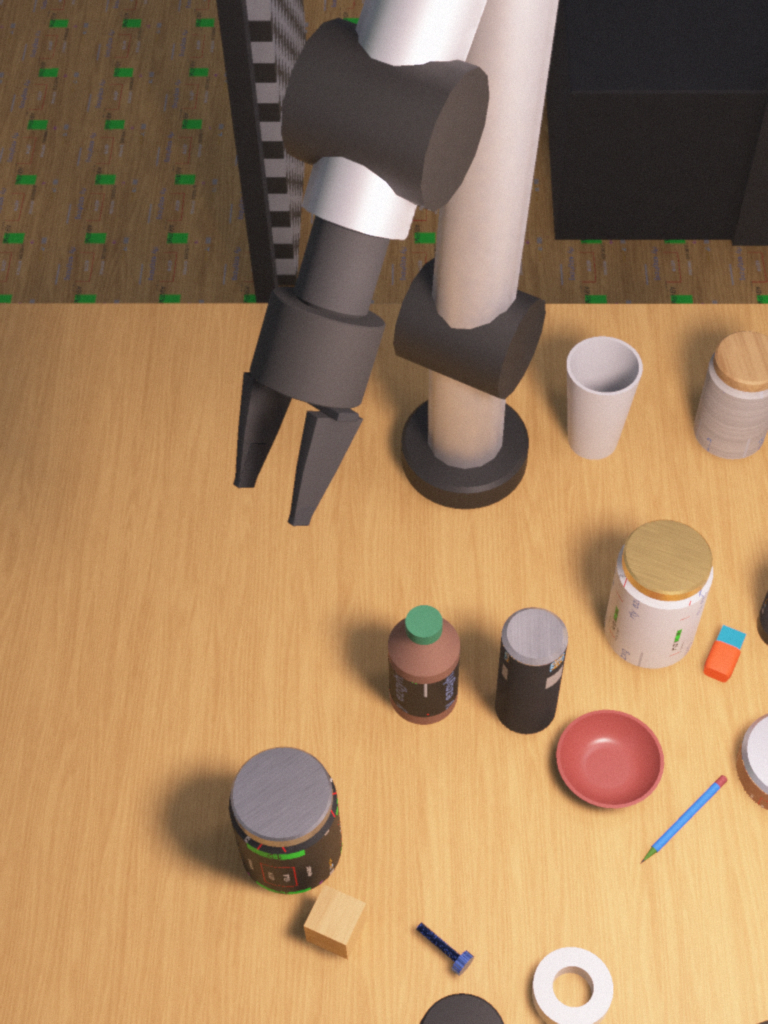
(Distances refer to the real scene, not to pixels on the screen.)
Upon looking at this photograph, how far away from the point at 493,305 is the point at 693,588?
0.282 meters

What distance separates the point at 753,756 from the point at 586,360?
39.8cm

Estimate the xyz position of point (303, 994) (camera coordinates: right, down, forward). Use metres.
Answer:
(-0.063, 0.376, 1.180)

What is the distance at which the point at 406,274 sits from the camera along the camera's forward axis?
111.97 inches

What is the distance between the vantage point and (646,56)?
2.628m

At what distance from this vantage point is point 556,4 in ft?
3.437

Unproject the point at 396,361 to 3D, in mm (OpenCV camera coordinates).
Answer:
(13, -152, 1531)

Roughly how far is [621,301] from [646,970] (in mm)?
1792

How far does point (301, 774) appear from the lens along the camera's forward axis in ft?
3.805

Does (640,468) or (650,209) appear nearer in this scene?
(640,468)

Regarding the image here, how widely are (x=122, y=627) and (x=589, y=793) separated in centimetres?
44.0

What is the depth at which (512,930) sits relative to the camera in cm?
120.4

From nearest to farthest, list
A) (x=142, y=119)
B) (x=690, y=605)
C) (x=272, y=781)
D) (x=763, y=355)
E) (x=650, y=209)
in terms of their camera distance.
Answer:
(x=272, y=781)
(x=690, y=605)
(x=763, y=355)
(x=650, y=209)
(x=142, y=119)

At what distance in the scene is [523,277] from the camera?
283.4 centimetres

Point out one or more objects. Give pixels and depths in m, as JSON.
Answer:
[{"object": "plug", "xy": [724, 654], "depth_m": 1.318}]

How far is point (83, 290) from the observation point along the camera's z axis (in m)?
2.837

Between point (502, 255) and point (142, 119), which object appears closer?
point (502, 255)

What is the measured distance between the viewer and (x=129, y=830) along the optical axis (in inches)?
49.50
